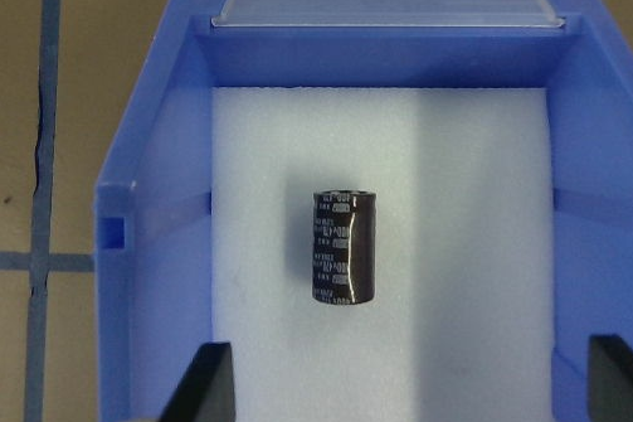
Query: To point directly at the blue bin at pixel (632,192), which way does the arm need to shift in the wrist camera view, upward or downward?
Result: Up
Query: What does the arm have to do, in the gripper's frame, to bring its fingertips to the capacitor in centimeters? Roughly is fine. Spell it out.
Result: Left by two centimetres, up by one centimetre and forward by twelve centimetres
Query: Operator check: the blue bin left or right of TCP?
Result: Right
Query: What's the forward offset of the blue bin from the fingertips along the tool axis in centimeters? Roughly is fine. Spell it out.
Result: Seven centimetres
